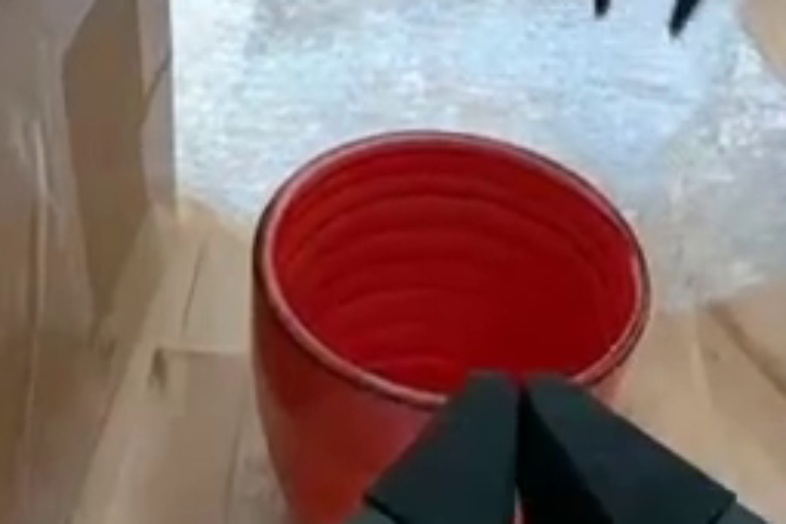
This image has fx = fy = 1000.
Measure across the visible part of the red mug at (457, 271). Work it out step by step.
True size: about 9.1 cm
Endpoints: (257, 386), (597, 191)
Size in pixels = sqrt((597 - 257)^2 + (386 - 191)^2) = 392 px
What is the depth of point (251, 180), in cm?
39.2
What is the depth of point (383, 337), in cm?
26.9
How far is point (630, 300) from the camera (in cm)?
22.2
